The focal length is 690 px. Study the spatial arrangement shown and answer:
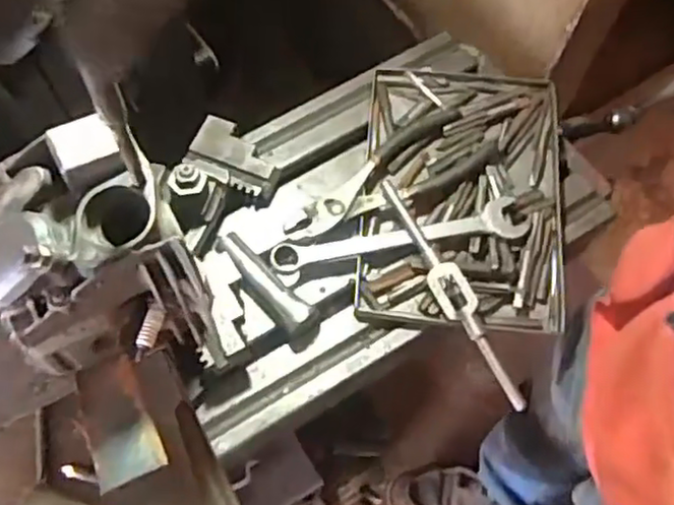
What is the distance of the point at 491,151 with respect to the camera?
609 mm

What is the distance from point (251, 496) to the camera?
568mm

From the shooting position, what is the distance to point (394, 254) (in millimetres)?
574

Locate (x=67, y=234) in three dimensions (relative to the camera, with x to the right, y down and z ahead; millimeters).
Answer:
(-133, -9, 326)

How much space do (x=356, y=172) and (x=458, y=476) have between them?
2.426 feet

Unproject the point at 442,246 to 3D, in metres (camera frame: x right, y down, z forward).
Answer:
(0.085, -0.005, 0.581)

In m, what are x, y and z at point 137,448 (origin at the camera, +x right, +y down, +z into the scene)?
(-0.100, 0.098, 0.334)

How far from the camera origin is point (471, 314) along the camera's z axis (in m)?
0.537

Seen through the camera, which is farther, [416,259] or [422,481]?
[422,481]

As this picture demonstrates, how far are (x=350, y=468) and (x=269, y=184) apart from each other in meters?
0.944

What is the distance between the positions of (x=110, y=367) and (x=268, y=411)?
0.581ft

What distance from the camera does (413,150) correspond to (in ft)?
2.039

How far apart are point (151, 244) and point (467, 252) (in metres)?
0.320

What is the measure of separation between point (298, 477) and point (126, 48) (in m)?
0.455

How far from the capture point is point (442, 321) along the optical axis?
0.552 meters

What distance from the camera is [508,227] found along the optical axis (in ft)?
1.861

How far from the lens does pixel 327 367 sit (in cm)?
54.6

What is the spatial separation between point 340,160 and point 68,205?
0.323 m

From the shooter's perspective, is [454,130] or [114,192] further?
[454,130]

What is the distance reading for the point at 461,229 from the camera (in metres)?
0.567

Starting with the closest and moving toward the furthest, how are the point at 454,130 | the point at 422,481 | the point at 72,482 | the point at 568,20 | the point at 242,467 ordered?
the point at 72,482
the point at 242,467
the point at 454,130
the point at 568,20
the point at 422,481

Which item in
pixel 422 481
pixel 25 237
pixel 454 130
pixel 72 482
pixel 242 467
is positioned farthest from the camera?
pixel 422 481

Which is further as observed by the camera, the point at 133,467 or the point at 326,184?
the point at 326,184
